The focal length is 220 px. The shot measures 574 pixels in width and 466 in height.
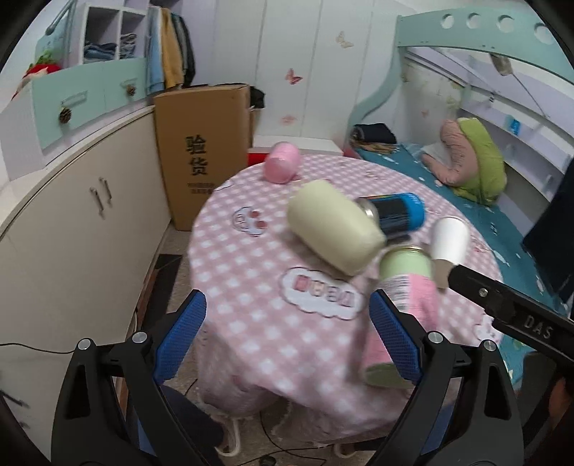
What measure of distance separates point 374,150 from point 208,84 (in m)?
1.31

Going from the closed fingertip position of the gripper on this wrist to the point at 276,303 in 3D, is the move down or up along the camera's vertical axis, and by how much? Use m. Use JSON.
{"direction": "down", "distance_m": 0.039}

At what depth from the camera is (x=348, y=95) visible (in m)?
1.44

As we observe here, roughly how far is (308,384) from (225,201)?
290mm

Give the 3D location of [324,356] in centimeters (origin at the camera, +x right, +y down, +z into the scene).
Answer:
(3.4, 11.5, 17.6)

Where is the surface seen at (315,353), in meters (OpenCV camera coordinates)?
(0.025, 0.112, 0.177)

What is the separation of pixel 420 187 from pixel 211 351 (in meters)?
0.56

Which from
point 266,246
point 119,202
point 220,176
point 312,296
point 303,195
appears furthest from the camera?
point 220,176

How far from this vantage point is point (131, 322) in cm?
71.9

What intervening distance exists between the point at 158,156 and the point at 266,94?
3.037 ft

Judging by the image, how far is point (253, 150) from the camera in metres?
1.36

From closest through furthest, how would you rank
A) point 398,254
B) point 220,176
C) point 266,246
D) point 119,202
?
point 398,254 < point 266,246 < point 119,202 < point 220,176

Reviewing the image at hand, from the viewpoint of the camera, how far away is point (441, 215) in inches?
15.28

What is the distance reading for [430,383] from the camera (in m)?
0.04

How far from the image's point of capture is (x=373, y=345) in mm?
145

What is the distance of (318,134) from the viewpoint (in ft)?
5.44

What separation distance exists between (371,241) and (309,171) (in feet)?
0.93

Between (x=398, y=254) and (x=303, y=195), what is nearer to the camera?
(x=398, y=254)

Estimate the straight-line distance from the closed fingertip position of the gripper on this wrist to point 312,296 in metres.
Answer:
0.11

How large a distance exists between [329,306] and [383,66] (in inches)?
73.46

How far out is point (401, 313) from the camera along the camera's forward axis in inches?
3.40

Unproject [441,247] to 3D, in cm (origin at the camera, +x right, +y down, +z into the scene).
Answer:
(19.3, 2.1, 22.8)

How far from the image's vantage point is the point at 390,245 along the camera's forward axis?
0.30 m

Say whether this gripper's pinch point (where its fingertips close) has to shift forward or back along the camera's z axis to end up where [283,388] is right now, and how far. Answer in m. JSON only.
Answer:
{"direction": "forward", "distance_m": 0.019}

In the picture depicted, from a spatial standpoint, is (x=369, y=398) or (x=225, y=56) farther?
(x=225, y=56)

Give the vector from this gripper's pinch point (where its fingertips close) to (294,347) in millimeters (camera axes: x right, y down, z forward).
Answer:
(7, 72, 50)

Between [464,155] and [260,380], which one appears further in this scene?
[464,155]
